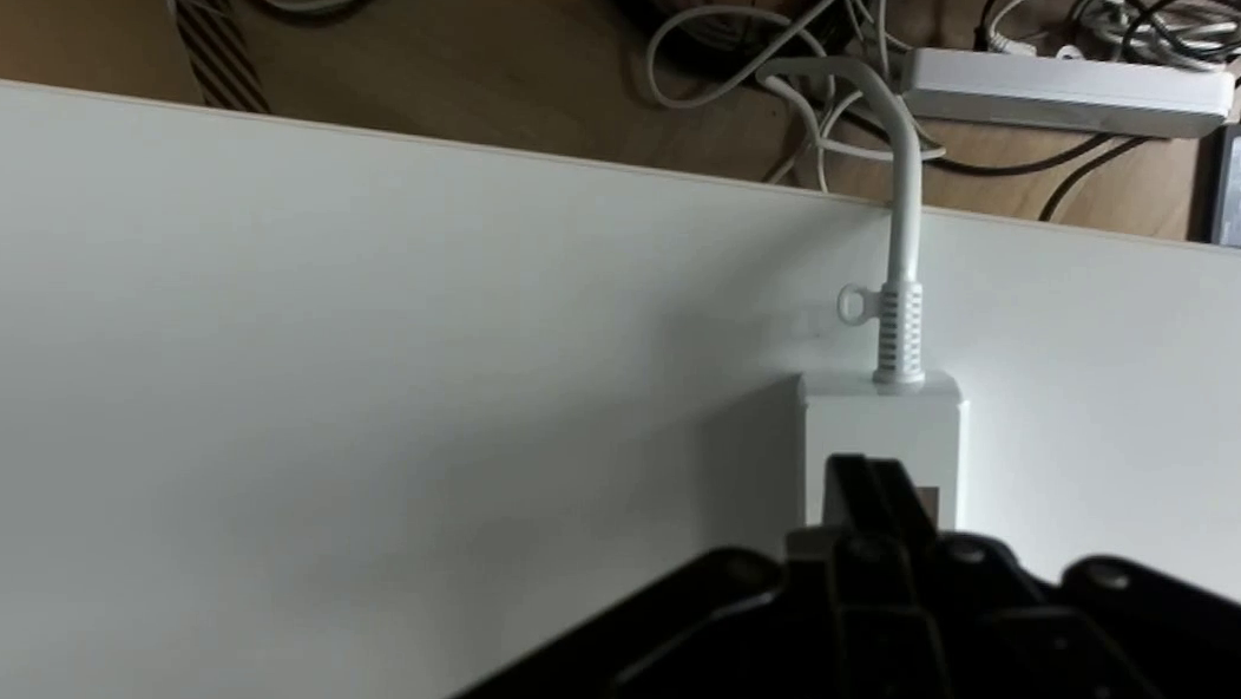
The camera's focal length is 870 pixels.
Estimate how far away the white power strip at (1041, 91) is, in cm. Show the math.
Physical size: about 32.5 cm
Edges: (903, 80), (1230, 107)
Size in pixels = sqrt((1230 - 903)^2 + (107 - 80)^2) = 328 px
Distance from the camera = focal length * physical size / size in pixels = 870 * 32.5 / 328 = 86.2 cm
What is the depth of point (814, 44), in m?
0.947
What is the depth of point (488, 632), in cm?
33.0
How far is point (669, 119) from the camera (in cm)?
102.1
